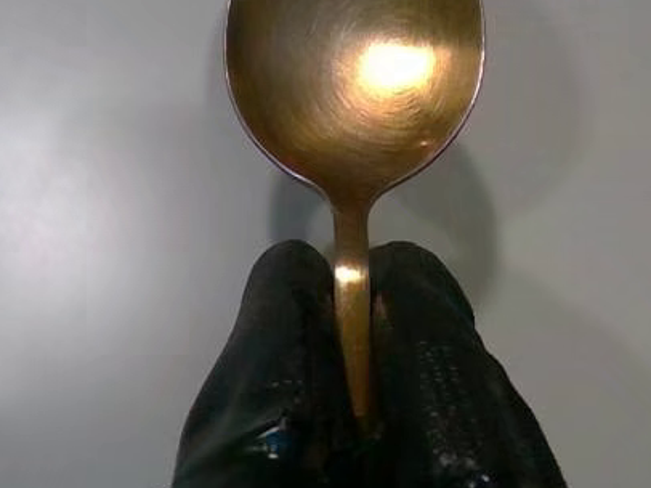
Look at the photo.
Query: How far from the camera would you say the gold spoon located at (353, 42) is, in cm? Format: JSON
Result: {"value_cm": 10.9}
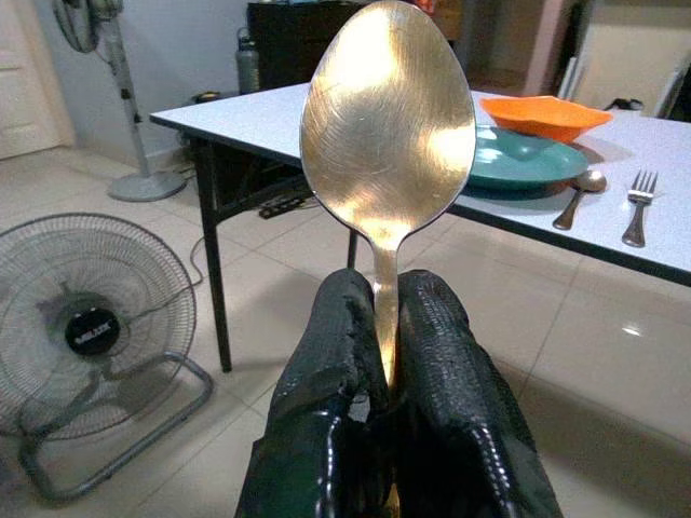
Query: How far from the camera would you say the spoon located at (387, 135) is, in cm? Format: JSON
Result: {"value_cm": 11.5}
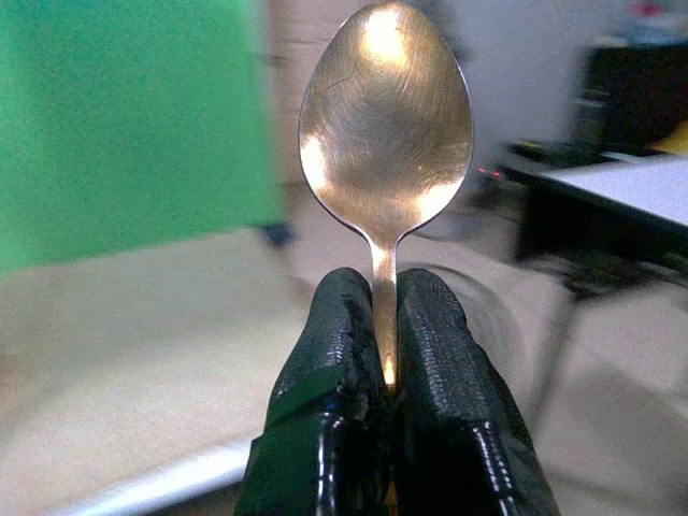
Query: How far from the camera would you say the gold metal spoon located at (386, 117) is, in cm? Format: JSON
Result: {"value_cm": 11.6}
